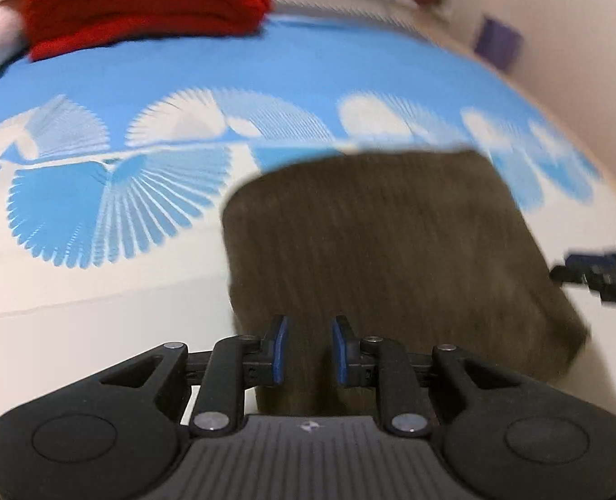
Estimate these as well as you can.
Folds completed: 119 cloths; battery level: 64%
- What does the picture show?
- A black gripper is in front of a dark brown cloth lying on a white surface with a blue fan pattern, with something red at the top edge.
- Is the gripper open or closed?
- The gripper is open.
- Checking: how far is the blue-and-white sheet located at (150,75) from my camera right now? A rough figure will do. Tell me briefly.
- Roughly 459 mm from the viewpoint.
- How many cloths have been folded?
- 119 cloths have been folded.
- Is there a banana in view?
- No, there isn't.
